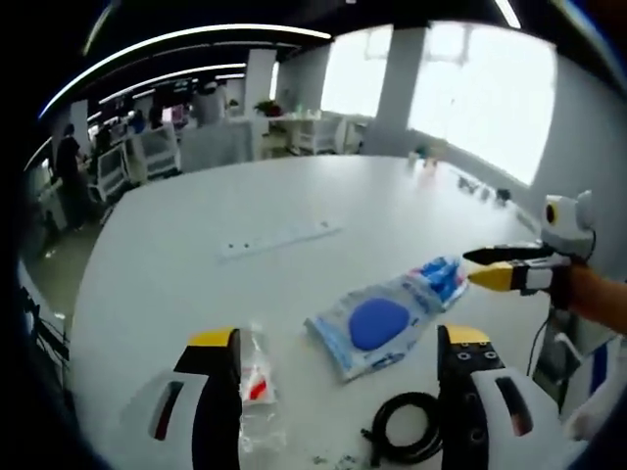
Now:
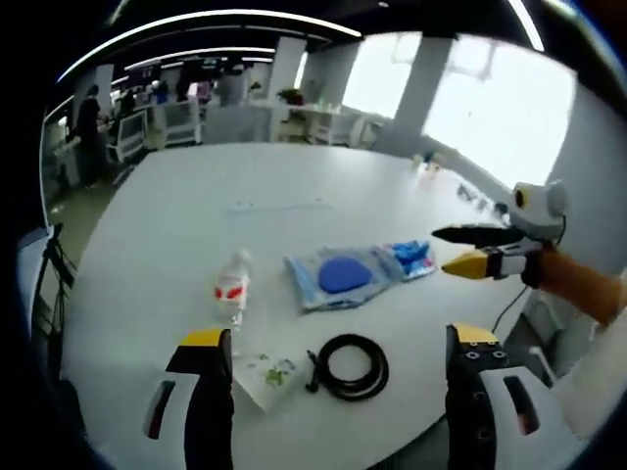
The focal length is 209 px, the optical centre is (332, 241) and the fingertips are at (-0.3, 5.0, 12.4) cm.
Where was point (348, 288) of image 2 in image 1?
[387, 338]
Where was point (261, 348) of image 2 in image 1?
[312, 447]
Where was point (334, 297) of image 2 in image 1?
[374, 355]
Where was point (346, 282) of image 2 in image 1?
[383, 331]
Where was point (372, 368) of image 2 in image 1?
[430, 423]
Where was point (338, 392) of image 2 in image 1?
[401, 458]
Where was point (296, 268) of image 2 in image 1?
[322, 330]
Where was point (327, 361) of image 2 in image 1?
[384, 432]
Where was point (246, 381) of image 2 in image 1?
out of view
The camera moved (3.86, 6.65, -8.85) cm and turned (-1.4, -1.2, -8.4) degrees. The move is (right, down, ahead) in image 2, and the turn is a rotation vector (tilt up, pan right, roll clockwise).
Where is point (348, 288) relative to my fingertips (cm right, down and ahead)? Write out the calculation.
Match in image 1: (387, 338)
Lens distortion: too large to triangulate
Estimated depth: about 37.4 cm
Right of the camera: about 2.8 cm
Down from the camera: about 8.6 cm
From the fingertips = (right, down, depth) - fingertips = (2.8, 8.6, 37.4) - (-0.3, 5.0, 12.4) = (3.1, 3.6, 25.0) cm
Between the fingers? no
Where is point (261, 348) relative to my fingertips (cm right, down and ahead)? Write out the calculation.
Match in image 1: (312, 447)
Lens distortion: too large to triangulate
Estimated depth: about 26.0 cm
Right of the camera: about -10.4 cm
Down from the camera: about 15.4 cm
From the fingertips = (right, down, depth) - fingertips = (-10.4, 15.4, 26.0) - (-0.3, 5.0, 12.4) = (-10.1, 10.4, 13.6) cm
Between the fingers? no
